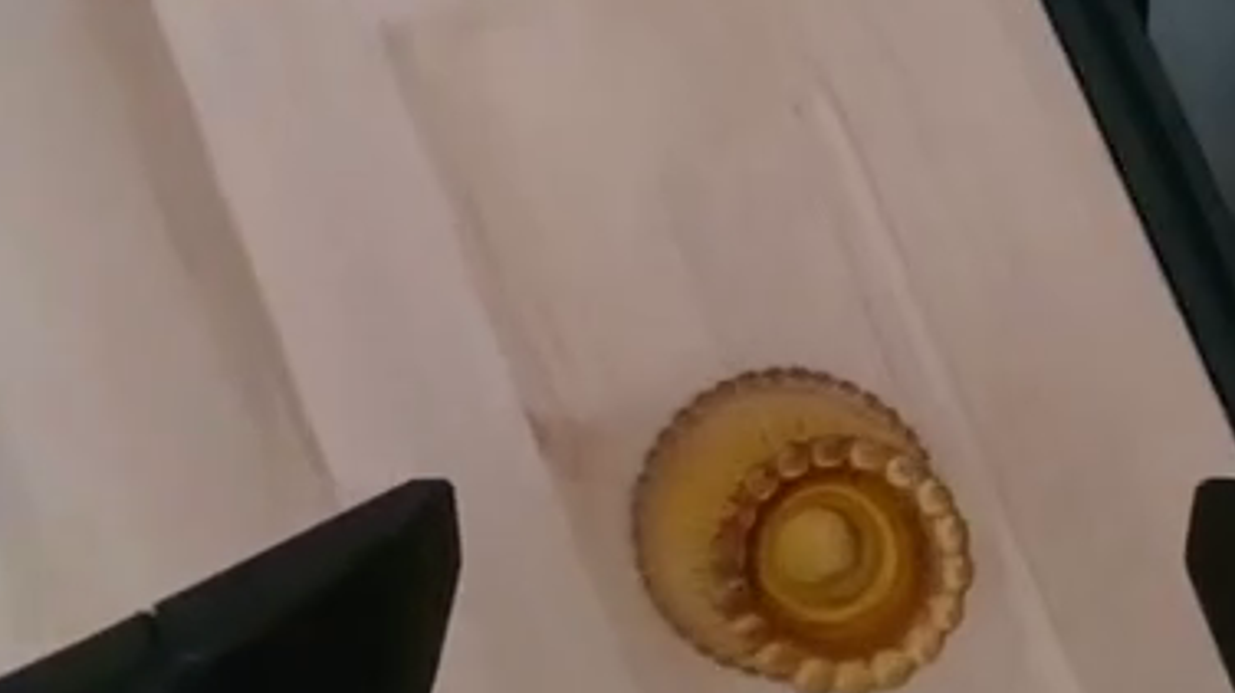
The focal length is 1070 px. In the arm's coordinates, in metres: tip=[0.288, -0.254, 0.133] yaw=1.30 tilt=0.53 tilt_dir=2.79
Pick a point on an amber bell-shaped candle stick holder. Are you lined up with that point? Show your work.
Amber bell-shaped candle stick holder: pixel (799, 533)
Going straight down, the gripper lands at: (791, 541)
Gap right in the image ≈ 0.001 m
Gap up in the image ≈ 0.000 m
Image right, in the arm's axes = (cos(yaw), sin(yaw)) = (cos(1.30), sin(1.30)) = (0.267, 0.964)
Image up, in the arm's axes = (-sin(yaw), cos(yaw)) = (-0.964, 0.267)
Move = gap right * image right + gap up * image up = 0.001 * (0.267, 0.964) + 0.000 * (-0.964, 0.267) = (0.000, 0.001) m
Target = tip + move = (0.288, -0.254) + (0.000, 0.001) = (0.288, -0.253) m
Length of the move = sqrt(0.000^2 + 0.001^2) = 0.001 m
Lined up (within 0.02 m)? 0.001 < 0.02, so yes
